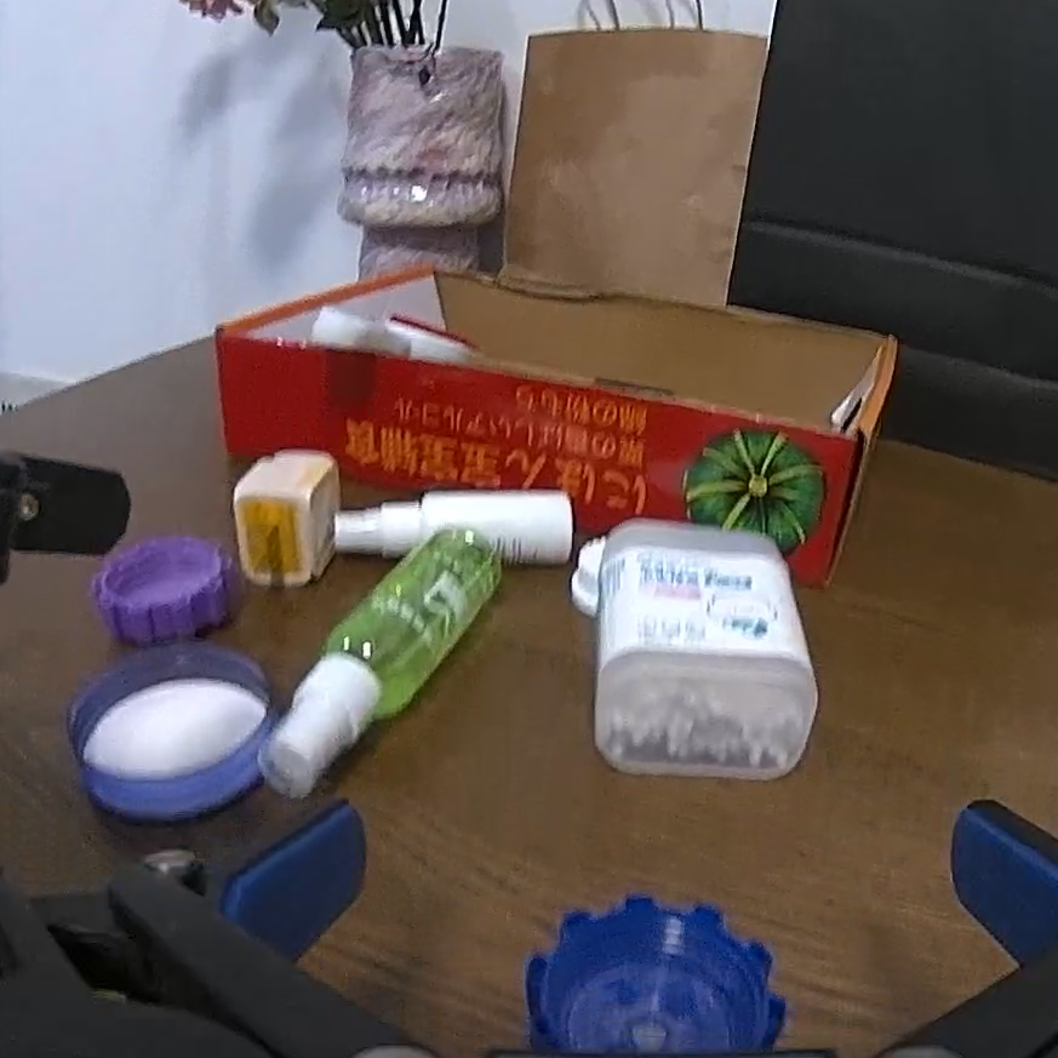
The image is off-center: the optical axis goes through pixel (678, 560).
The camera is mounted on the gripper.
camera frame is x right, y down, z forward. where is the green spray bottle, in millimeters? (-77, 7, 270)
